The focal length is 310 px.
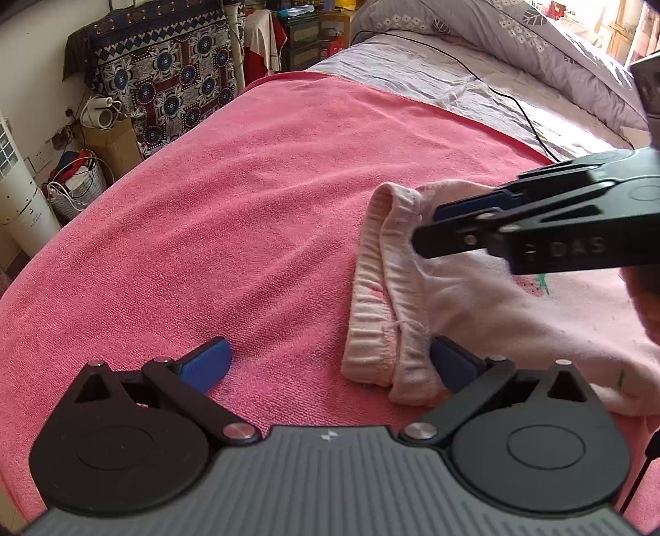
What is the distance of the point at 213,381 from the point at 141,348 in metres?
0.050

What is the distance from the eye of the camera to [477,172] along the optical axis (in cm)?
25.6

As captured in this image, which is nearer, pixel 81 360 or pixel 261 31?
pixel 81 360

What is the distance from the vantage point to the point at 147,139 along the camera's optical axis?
0.967 m

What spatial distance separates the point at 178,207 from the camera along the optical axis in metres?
0.179

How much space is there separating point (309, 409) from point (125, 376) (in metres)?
0.079

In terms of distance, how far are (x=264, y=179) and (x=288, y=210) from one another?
0.114 ft

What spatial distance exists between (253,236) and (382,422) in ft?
0.406

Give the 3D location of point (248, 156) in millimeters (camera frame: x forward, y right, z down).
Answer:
(216, -62, -84)

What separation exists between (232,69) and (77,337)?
1.424 m

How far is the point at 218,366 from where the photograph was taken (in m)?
0.119

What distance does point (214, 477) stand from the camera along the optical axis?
0.046m

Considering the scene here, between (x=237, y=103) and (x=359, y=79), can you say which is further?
(x=359, y=79)

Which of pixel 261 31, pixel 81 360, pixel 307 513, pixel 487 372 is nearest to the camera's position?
pixel 307 513

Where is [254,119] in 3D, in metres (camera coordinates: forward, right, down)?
(0.257, -0.072, -0.138)

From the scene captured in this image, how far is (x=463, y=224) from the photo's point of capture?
0.130m

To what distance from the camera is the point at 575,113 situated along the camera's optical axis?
19.43 inches

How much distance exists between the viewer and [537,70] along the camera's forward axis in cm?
55.6

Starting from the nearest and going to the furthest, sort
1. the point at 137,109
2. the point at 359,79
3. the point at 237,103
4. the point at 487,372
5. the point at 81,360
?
the point at 487,372 → the point at 81,360 → the point at 237,103 → the point at 359,79 → the point at 137,109

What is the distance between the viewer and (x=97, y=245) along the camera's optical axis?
0.152 m

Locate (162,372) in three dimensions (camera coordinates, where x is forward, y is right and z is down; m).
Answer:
(0.080, -0.052, 0.032)

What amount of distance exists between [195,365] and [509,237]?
126 millimetres

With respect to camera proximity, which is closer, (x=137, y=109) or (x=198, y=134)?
(x=198, y=134)
